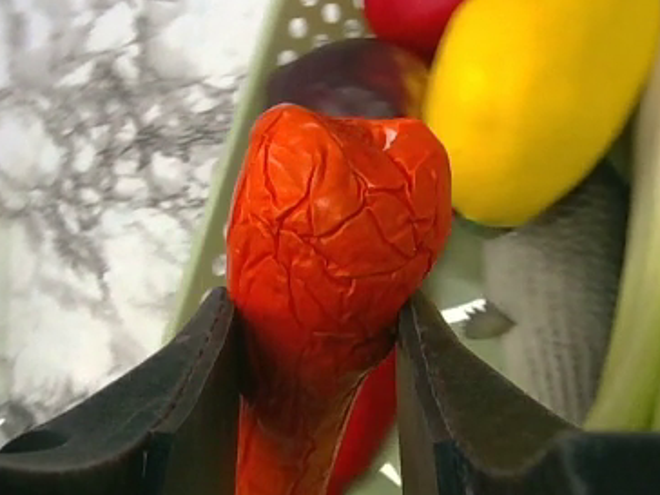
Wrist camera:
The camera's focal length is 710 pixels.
[request] What is the depth value of point (x=8, y=145), in cm? Tell me briefly.
[reply] It's roughly 55.9 centimetres from the lens.
[request] How far does the camera sit from point (x=376, y=209), in cm? Tell me briefly.
[reply] Approximately 11.9 centimetres.
[request] what is distance of point (x=51, y=87) to the camera
(in cm) Tell me briefly.
[reply] The camera is 54.3 centimetres from point (x=51, y=87).
[request] Between point (x=524, y=194) and point (x=412, y=62), which is nearer the lens? Tell me briefly.
[reply] The nearer one is point (x=524, y=194).
